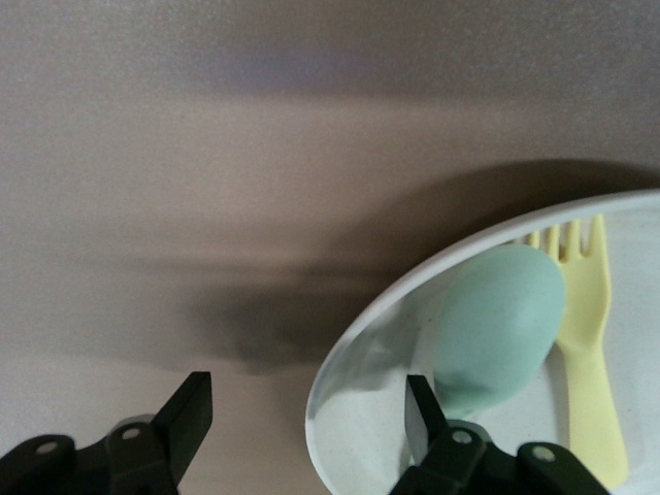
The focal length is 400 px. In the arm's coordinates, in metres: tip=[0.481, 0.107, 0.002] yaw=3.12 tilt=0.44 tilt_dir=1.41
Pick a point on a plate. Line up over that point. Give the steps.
Plate: pixel (354, 420)
Where the gripper would land: (308, 403)
Gap right in the image ≈ 0.018 m
Gap up in the image ≈ -0.015 m
Image right, in the arm's axes = (cos(yaw), sin(yaw)) = (cos(3.12), sin(3.12)) = (-1.000, 0.022)
Image up, in the arm's axes = (-sin(yaw), cos(yaw)) = (-0.022, -1.000)
Move = gap right · image right + gap up · image up = 0.018 · (-1.000, 0.022) + (-0.015) · (-0.022, -1.000) = (-0.018, 0.015) m
Goal = tip + move = (0.481, 0.107) + (-0.018, 0.015) = (0.463, 0.122) m
Length of the move = √((-0.018)² + 0.015²) = 0.023 m
Already lined up (within 0.02 m)? 0.023 ≥ 0.02, so no
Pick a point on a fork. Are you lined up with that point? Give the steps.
Fork: pixel (594, 430)
Where the gripper would land: (308, 403)
Gap right in the image ≈ 0.117 m
Gap up in the image ≈ -0.010 m
Image right, in the arm's axes = (cos(yaw), sin(yaw)) = (cos(3.12), sin(3.12)) = (-1.000, 0.022)
Image up, in the arm's axes = (-sin(yaw), cos(yaw)) = (-0.022, -1.000)
Move = gap right · image right + gap up · image up = 0.117 · (-1.000, 0.022) + (-0.010) · (-0.022, -1.000) = (-0.117, 0.013) m
Goal = tip + move = (0.481, 0.107) + (-0.117, 0.013) = (0.364, 0.120) m
Length of the move = √((-0.117)² + 0.013²) = 0.118 m
Lined up (within 0.02 m)? 0.118 ≥ 0.02, so no
